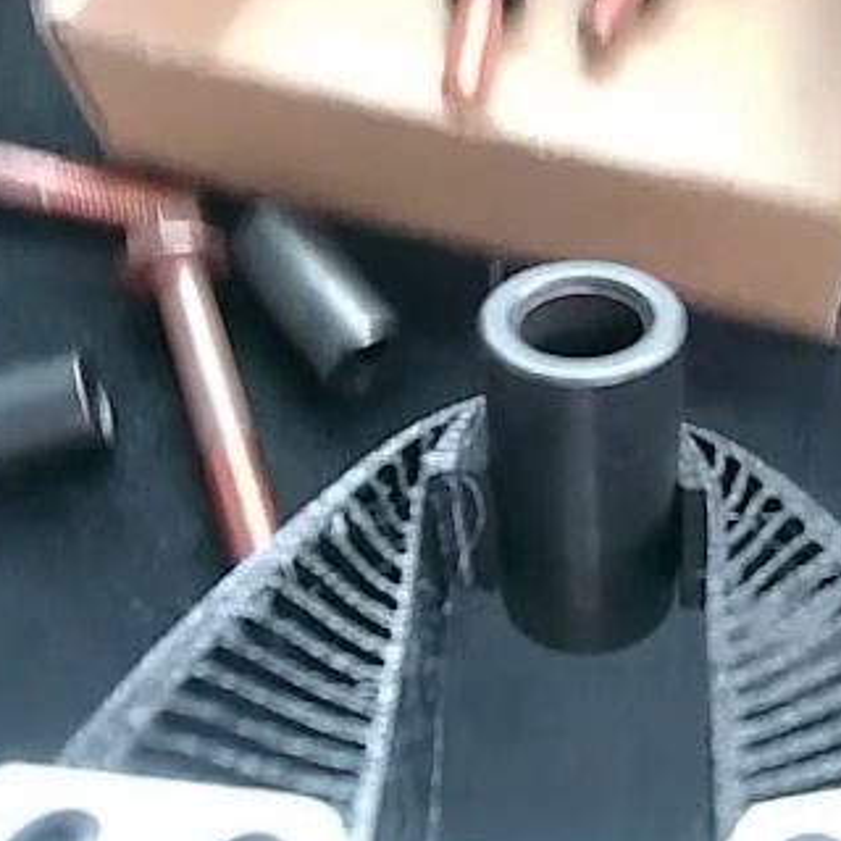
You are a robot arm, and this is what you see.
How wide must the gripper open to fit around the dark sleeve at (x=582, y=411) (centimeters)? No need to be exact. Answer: 2 cm
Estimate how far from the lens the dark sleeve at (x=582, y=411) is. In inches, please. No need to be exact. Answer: 4 in
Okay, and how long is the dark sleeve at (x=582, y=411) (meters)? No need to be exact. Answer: 0.04 m
